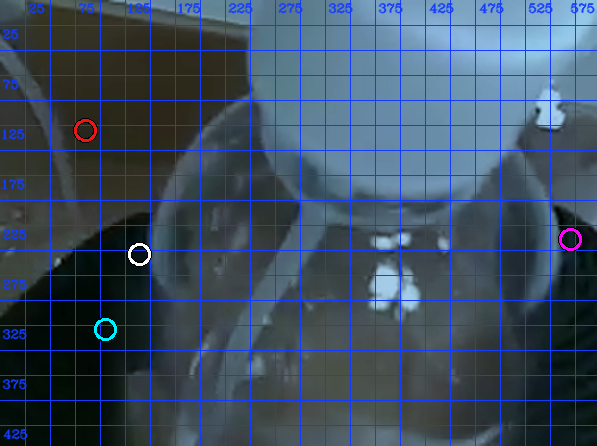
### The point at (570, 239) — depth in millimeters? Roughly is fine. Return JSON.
{"result_mm": 122}

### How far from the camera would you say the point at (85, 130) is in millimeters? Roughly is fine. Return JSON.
{"result_mm": 247}

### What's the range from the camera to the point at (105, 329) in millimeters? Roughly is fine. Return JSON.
{"result_mm": 111}

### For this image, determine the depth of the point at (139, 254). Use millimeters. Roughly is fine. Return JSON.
{"result_mm": 123}

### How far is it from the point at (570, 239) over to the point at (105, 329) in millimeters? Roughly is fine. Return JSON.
{"result_mm": 55}

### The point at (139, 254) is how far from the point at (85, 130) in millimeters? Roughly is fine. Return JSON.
{"result_mm": 131}

